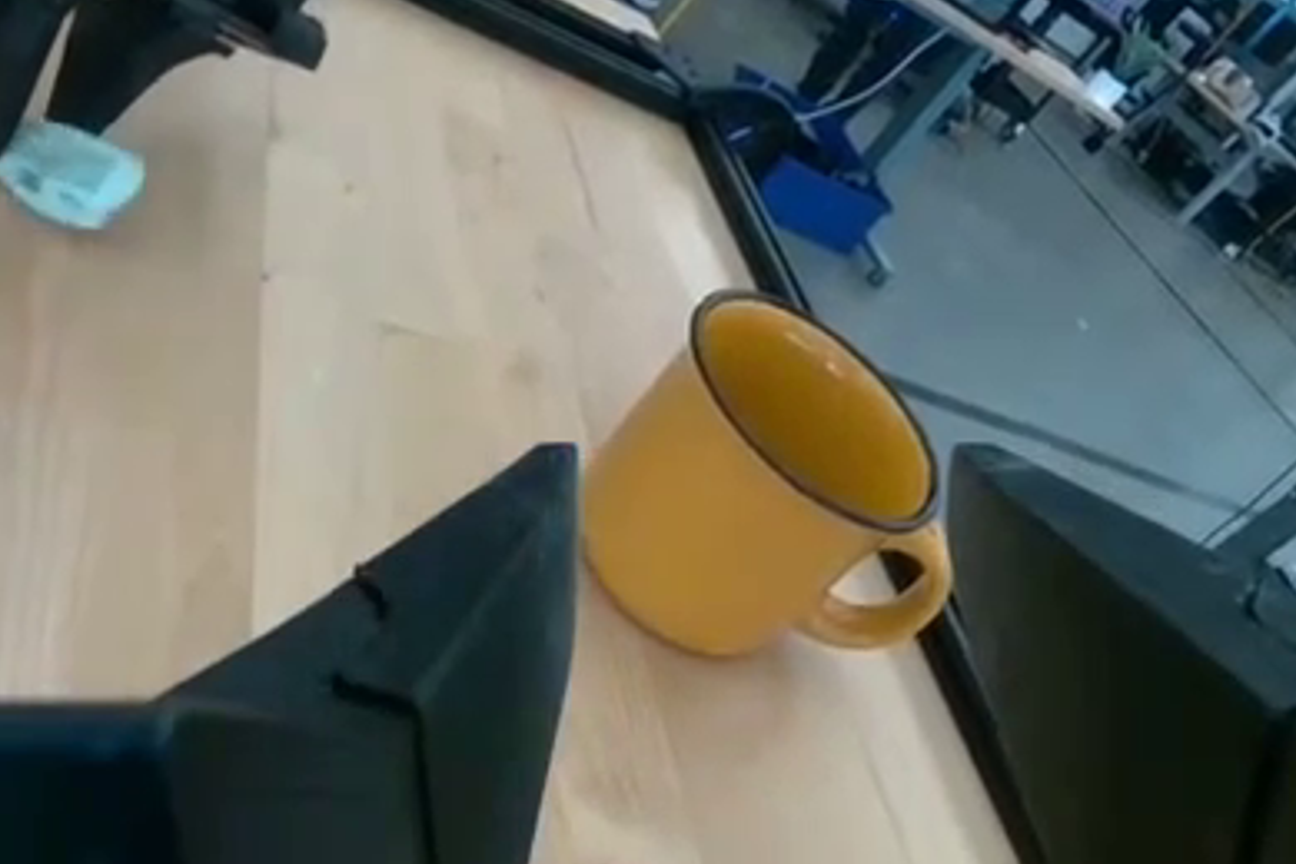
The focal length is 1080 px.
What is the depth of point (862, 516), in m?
0.349
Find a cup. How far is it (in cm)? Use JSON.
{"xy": [759, 476], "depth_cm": 35.0}
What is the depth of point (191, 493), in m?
0.322
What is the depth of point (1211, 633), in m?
0.067
